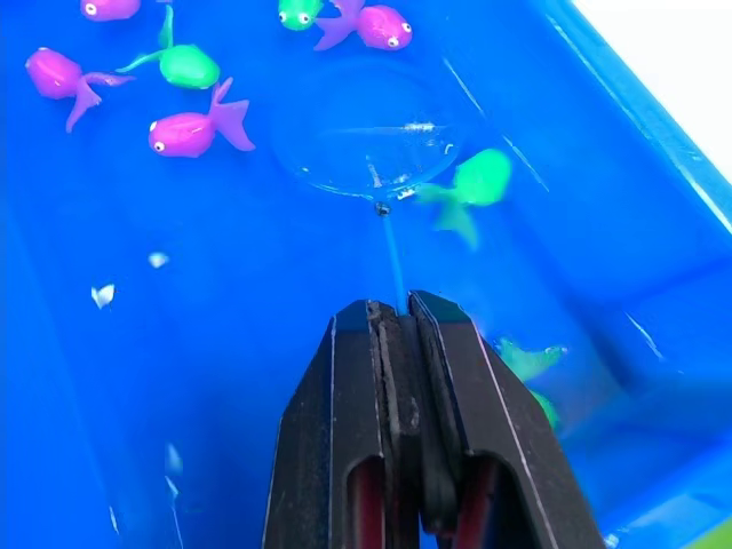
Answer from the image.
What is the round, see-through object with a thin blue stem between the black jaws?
It looks like a small round scoop with a thin handle.
How much farther than the spot at pixel (412, 307) is the spot at pixel (318, 176) from the camera? No need to be exact. Spell it out.
Eight centimetres
is the camera less than 38 centimetres away from the spot at pixel (90, 116)
True or false?
True
Depth of the green fish at pixel (471, 183) from the viewer? No need to be exact. Spell it out.
Sixteen centimetres
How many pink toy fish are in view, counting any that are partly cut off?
Four pink fish
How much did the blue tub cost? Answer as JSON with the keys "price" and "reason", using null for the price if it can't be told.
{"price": null, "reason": "The photo does not show what the tub cost."}
What is the depth value of the spot at pixel (514, 220)? No need to be exact. Spell it out.
Sixteen centimetres
